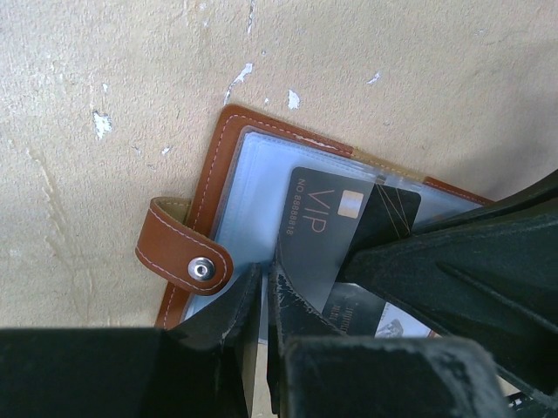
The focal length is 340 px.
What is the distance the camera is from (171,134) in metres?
0.126

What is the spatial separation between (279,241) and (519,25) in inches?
5.84

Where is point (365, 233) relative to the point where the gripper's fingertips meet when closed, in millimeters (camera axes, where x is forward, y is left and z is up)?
(4, -45, 15)

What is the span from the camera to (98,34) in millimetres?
109

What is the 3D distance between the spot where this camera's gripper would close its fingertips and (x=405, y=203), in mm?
71

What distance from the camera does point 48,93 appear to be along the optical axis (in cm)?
11.0

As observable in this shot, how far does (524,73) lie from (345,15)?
101 mm

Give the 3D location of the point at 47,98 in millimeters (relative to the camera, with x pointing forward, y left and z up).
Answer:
(111, 78, 37)

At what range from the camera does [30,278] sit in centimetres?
12.8

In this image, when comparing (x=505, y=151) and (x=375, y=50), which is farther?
(x=505, y=151)

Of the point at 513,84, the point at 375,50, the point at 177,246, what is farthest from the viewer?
the point at 513,84

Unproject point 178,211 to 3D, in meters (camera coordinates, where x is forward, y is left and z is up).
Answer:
(0.134, 0.041, 0.000)

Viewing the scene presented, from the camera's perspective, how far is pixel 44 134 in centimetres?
11.4

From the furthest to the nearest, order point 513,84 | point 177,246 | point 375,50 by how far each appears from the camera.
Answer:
point 513,84
point 375,50
point 177,246

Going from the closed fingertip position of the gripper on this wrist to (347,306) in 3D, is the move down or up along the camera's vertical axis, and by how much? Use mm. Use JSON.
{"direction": "down", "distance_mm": 21}

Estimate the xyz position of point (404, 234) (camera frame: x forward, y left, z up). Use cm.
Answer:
(15.8, -5.6, -1.1)

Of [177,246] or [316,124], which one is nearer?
[177,246]

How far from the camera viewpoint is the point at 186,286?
118 mm

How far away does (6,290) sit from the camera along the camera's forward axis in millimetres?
127

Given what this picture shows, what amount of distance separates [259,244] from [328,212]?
0.032 m

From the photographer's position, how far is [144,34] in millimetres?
113

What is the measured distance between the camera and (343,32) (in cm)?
13.2

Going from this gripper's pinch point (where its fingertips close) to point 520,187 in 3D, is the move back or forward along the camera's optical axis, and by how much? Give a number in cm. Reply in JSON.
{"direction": "forward", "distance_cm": 4.1}

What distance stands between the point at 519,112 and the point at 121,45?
0.606 ft

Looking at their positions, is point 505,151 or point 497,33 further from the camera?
point 505,151

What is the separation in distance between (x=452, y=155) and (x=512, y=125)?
1.51 inches

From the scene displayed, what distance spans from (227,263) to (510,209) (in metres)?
0.112
